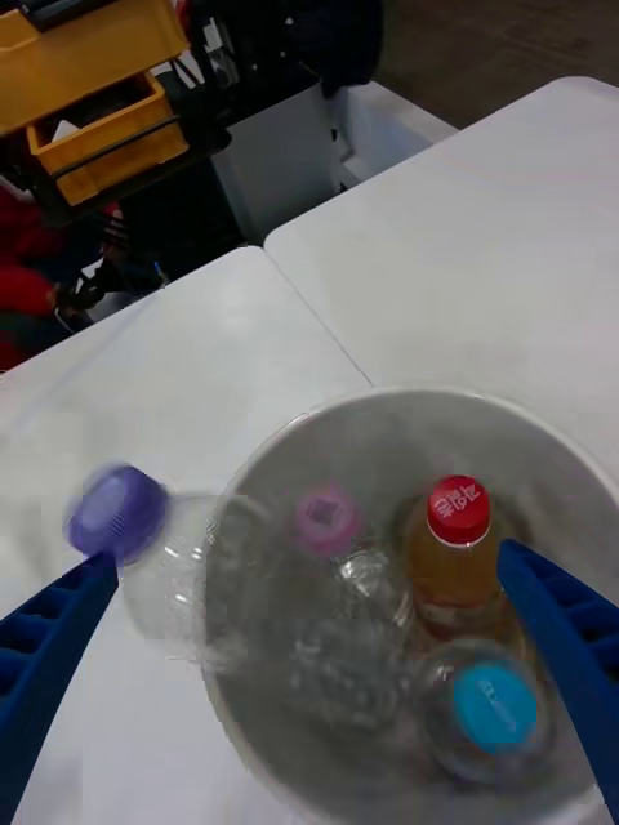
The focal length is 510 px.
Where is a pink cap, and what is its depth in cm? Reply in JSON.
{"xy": [324, 517], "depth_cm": 26.7}
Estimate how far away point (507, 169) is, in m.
0.750
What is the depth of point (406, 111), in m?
1.941
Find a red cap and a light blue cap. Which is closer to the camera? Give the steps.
Red cap: at (459, 509), depth ≈ 25.4 cm
Light blue cap: at (497, 705), depth ≈ 20.3 cm
Compare the depths: 20.3 < 25.4
Closer: light blue cap
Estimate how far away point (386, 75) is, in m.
2.929
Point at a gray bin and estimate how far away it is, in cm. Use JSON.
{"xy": [387, 424], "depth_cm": 30.7}
